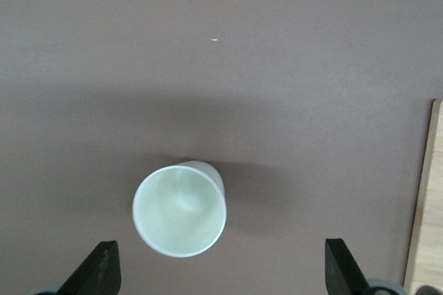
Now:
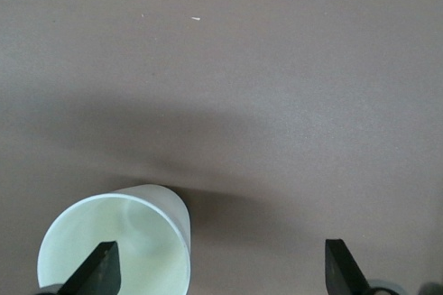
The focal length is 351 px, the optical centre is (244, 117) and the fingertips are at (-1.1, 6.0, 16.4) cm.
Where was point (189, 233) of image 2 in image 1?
[223, 191]
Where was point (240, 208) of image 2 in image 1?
[258, 172]
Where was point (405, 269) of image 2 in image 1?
[382, 208]
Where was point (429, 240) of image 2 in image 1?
[397, 186]
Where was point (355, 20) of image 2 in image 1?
[331, 28]
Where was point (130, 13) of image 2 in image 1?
[165, 41]
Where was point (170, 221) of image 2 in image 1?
[213, 182]
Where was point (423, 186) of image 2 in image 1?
[391, 147]
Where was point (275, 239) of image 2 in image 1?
[285, 193]
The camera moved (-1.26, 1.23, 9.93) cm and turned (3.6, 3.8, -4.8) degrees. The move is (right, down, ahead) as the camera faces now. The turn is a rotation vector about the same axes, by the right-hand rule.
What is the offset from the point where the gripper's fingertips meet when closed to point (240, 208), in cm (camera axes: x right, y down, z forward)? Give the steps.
Match in image 1: (258, 172)
Lens distortion: small
Without the rotation = (258, 172) rotated by (-3.6, -3.8, 4.8) degrees = (229, 195)
Disparity in y = 195 - 208 = -13 px
Pixels from centre = 195 - 117 = 78 px
Depth = (focal length * move down - pixels from centre * move ahead) / disparity = (351 * 1.23 - 78 * 9.93) / (-13) = (431.73 - 774.54) / (-13) = -342.81 / (-13) = 26.4 cm
Right of the camera = (x - centre x) * depth / focal length = (240 - 244) * 26.4 / 351 = -0.3 cm
Down from the camera = (y - centre y) * depth / focal length = (208 - 117) * 26.4 / 351 = 6.8 cm
From the fingertips = (right, down, depth) - fingertips = (-0.3, 6.8, 26.4) - (-1.1, 6.0, 16.4) = (0.8, 0.8, 10.0) cm
Between the fingers? no
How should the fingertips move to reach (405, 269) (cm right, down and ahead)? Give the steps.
Match in image 1: (382, 208)
Lens distortion: small
Without the rotation = (382, 208) rotated by (-3.6, -3.8, 4.8) degrees = (349, 240)
Disparity in x = 349 - 405 = -56 px
Pixels from centre = 349 - 244 = 105 px
Depth = (focal length * move right - pixels from centre * move ahead) / disparity = (351 * (-1.26) - 105 * 9.93) / (-56) = (-442.26 - 1042.65) / (-56) = -1484.91 / (-56) = 26.5 cm
Right of the camera ~ 12.3 cm
Down from the camera ~ 11.6 cm
From the fingertips = (right, down, depth) - fingertips = (12.3, 11.6, 26.5) - (-1.1, 6.0, 16.4) = (13.4, 5.6, 10.1) cm
Between the fingers? no
